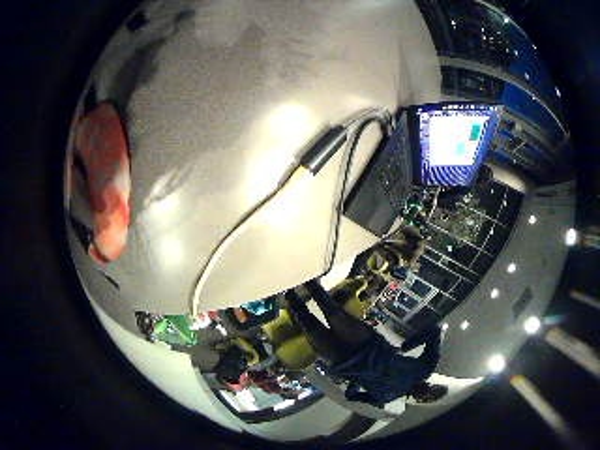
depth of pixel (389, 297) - 89.1 inches
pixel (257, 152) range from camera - 4.6 inches
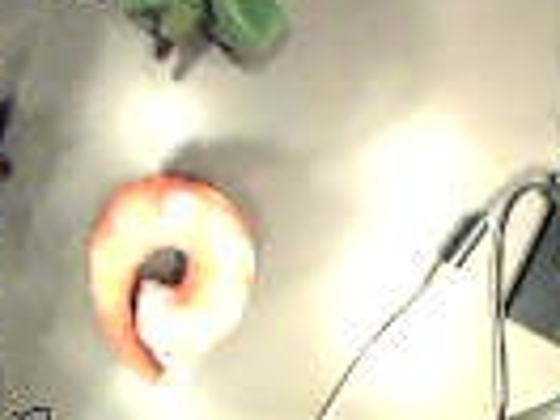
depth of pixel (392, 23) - 10.5 inches
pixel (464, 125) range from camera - 11.0 inches
